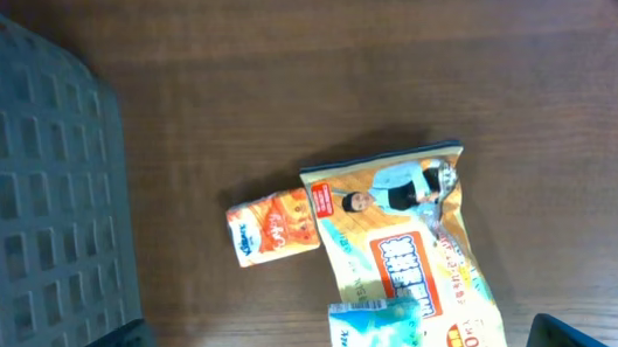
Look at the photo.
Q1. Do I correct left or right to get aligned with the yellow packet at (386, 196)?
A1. right

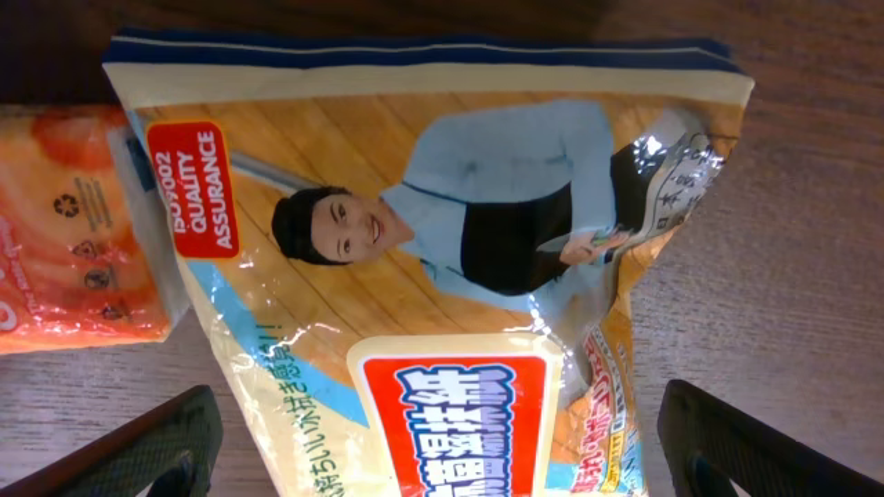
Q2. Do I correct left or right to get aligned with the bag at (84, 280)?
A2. left

